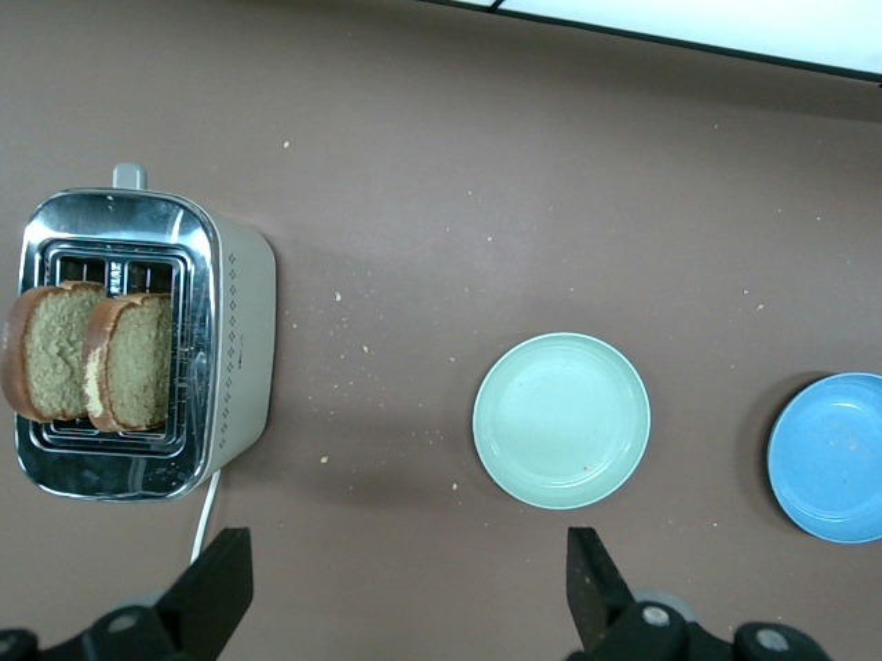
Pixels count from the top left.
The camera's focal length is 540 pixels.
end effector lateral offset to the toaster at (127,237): Left 23.6 centimeters.
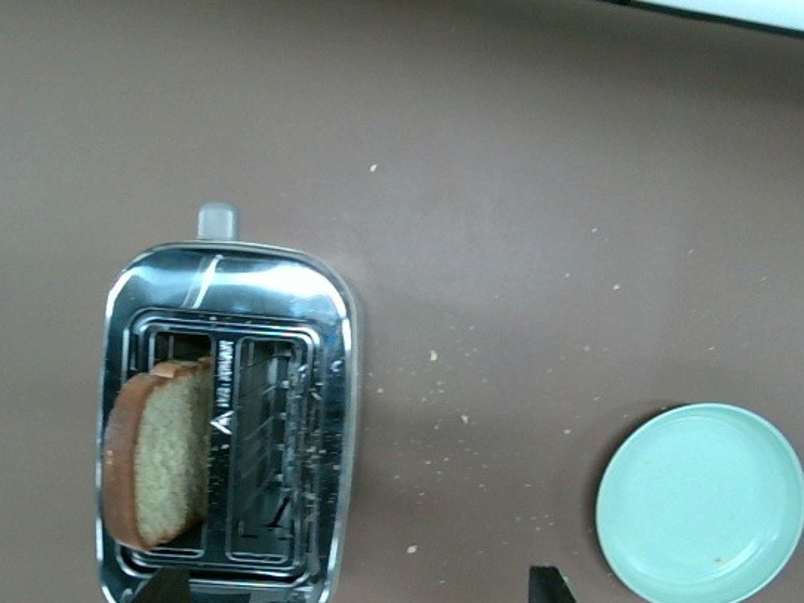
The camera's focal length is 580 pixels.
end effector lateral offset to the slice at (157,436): Left 12.5 centimeters.
